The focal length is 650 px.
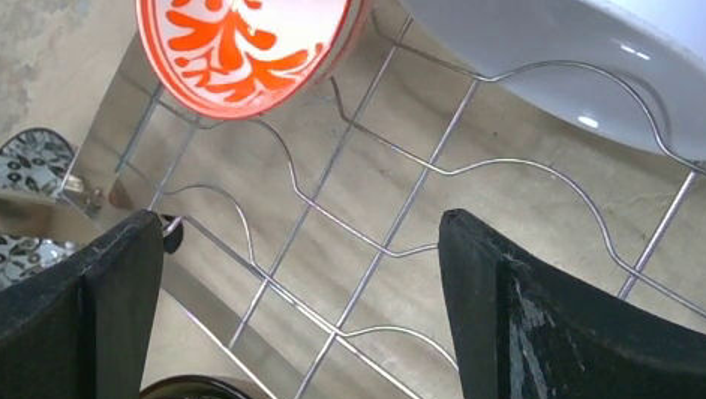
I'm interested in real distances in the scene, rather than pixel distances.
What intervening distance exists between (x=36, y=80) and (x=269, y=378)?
312mm

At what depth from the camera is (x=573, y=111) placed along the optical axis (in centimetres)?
24.3

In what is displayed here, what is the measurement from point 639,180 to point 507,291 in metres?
0.181

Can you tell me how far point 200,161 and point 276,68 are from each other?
0.150 metres

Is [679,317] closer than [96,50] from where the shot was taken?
Yes

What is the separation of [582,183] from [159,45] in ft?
0.597

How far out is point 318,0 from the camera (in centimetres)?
24.4

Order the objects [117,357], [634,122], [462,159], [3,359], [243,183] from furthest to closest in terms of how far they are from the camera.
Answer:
[243,183] > [462,159] > [634,122] > [117,357] > [3,359]

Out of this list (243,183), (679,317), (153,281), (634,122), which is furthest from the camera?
(243,183)

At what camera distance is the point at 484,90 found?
29.8 cm

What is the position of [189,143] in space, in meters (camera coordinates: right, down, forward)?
(-0.099, -0.034, 0.388)

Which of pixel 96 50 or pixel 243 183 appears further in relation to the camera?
pixel 96 50

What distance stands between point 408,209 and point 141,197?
7.31 inches

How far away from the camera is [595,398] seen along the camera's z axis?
0.242 feet

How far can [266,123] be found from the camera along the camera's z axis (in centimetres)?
36.0

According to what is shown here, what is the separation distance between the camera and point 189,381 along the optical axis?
27.4cm

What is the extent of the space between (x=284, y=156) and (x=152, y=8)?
11.6 centimetres

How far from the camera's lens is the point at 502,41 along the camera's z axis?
220 millimetres

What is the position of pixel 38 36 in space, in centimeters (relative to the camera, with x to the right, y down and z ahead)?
(-25.0, -12.9, 49.2)

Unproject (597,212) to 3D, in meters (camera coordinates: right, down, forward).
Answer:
(0.096, 0.005, 0.264)

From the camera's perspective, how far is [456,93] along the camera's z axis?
0.305 metres

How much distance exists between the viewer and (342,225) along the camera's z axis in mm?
322
